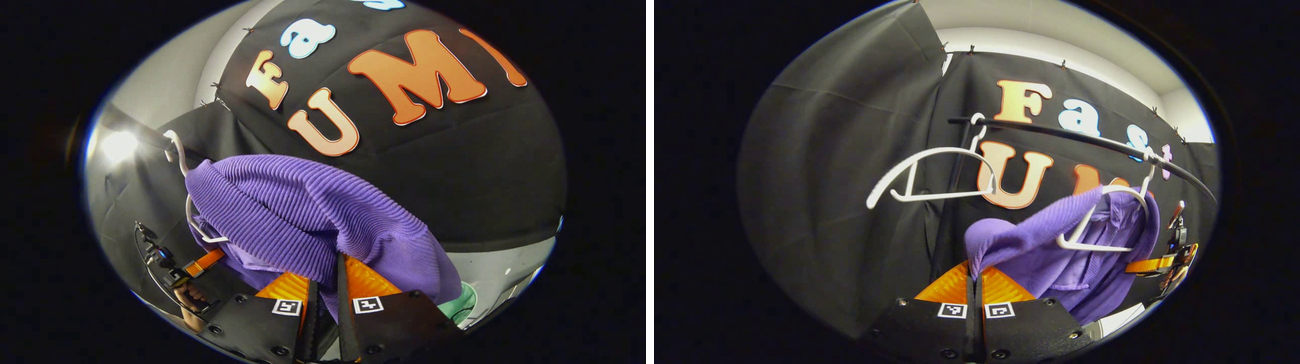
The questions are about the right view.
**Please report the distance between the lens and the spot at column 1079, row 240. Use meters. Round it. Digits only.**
0.14

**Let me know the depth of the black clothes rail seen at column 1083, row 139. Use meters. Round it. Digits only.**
0.21

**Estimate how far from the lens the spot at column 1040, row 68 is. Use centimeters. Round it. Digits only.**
66

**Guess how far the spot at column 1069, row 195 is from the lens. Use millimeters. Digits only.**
654

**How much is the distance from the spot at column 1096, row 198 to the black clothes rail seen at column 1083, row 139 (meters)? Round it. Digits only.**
0.15

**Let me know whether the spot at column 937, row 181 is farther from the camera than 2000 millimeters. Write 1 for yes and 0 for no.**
0

